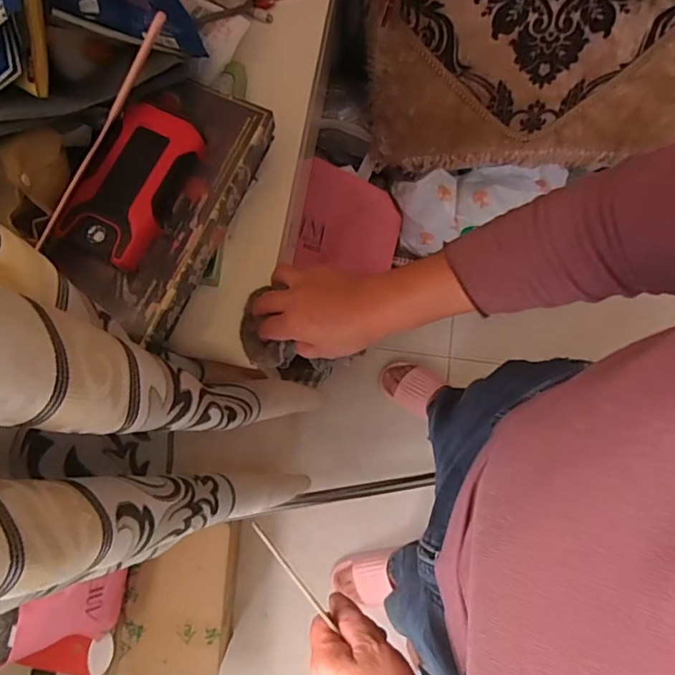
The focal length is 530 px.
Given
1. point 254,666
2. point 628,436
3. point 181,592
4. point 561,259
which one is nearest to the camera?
point 628,436

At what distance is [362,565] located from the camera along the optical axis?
119.1cm

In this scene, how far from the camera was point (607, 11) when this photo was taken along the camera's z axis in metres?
0.655

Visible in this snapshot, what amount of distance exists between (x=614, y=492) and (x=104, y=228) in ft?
1.443

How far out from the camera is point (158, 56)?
0.495 m

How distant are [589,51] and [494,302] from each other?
1.473ft

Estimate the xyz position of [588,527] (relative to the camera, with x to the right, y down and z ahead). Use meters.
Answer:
(0.086, 0.065, 0.193)

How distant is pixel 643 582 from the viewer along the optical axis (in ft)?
0.576

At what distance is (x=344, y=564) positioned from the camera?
119.9cm

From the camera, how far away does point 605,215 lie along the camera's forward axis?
1.195ft

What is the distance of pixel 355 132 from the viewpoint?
2.906ft

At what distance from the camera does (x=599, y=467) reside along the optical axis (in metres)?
0.199

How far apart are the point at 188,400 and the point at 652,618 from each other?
12.58 inches

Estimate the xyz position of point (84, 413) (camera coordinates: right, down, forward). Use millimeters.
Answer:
(-143, 42, 292)

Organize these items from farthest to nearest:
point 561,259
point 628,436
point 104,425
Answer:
point 561,259 → point 104,425 → point 628,436

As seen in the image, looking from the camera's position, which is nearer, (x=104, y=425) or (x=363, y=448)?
(x=104, y=425)

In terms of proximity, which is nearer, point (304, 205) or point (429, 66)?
point (429, 66)

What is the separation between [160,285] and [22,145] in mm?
174

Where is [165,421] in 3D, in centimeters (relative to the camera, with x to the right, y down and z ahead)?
(-12.5, 6.0, 37.8)

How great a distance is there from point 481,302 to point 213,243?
0.267m

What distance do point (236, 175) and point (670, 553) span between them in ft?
1.493

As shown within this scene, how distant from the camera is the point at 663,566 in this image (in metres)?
0.172

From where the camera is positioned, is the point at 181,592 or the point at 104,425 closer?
the point at 104,425
